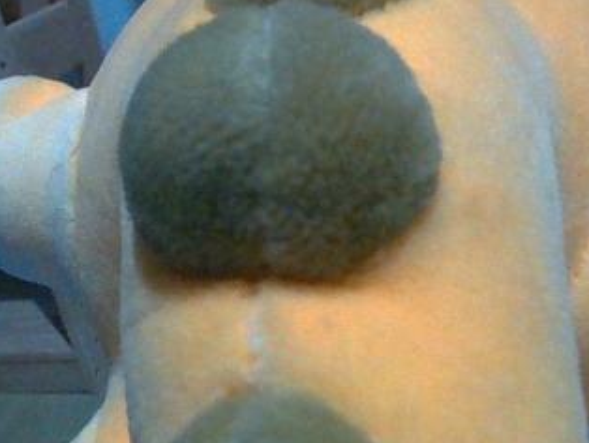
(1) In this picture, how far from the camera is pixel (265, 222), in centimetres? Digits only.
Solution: 6.1
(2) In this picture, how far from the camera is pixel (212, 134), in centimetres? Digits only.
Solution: 6.0
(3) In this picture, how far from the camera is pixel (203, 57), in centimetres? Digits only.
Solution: 6.5
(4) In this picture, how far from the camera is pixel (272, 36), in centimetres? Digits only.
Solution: 6.4
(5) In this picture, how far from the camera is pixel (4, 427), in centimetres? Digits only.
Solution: 100.0
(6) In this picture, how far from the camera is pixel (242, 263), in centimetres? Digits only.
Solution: 6.4
